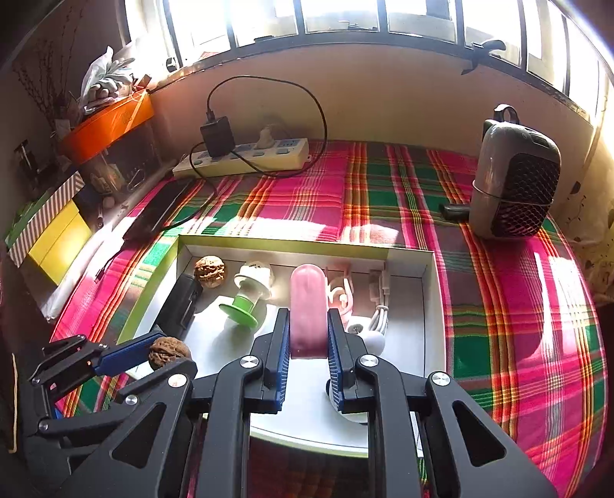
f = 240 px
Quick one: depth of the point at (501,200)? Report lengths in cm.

16.3

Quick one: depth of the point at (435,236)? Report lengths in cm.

22.6

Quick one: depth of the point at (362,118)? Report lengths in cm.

37.2

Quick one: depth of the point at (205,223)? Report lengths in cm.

28.4

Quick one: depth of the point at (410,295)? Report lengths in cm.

18.2

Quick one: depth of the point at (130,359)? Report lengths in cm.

11.2

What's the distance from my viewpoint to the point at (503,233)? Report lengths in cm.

18.7

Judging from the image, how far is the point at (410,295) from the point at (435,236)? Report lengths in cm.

8.6

